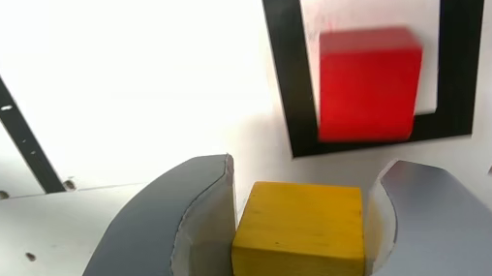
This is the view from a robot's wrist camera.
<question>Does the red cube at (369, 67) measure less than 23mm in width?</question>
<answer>No</answer>
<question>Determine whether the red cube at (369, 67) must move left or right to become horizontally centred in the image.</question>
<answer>Left</answer>
